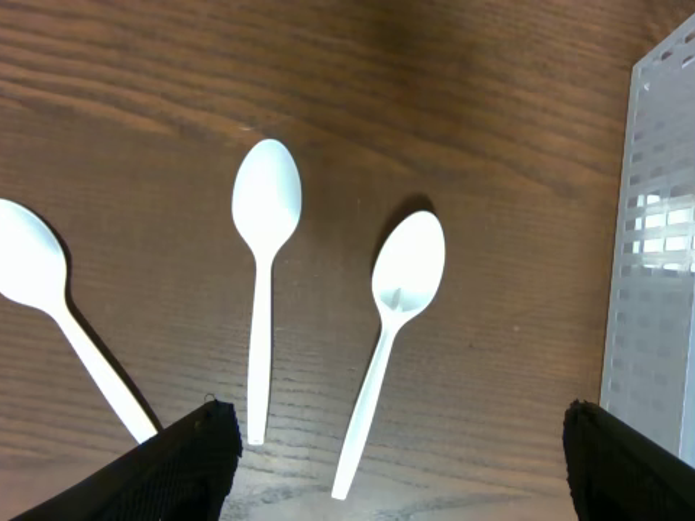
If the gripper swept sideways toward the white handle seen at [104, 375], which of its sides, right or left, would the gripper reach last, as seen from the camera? left
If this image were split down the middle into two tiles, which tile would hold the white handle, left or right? left
